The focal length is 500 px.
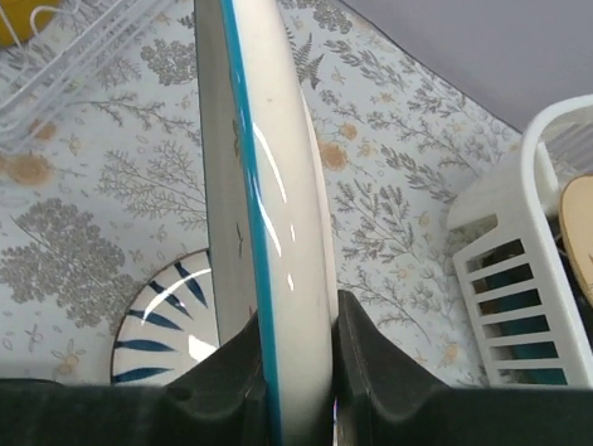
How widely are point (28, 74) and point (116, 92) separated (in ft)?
0.24

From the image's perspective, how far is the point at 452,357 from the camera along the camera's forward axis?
49.6 cm

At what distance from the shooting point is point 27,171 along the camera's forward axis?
427mm

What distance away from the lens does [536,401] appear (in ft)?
0.11

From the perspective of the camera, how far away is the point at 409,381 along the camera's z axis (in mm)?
79

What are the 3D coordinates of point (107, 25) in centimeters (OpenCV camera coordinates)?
(-18.2, -19.0, 48.9)

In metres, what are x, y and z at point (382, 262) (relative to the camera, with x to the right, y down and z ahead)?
(0.088, 0.041, 0.503)

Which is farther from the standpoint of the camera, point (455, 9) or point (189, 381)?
point (455, 9)

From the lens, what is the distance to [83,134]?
0.45 metres

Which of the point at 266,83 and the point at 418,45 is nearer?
the point at 266,83

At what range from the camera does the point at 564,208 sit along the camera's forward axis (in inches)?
17.21

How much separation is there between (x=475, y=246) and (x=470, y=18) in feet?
0.86

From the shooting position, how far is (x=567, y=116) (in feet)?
1.39

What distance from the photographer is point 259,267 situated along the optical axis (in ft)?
0.27

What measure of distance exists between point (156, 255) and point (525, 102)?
471mm

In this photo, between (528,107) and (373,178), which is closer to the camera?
(373,178)

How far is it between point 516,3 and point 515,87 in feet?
0.36
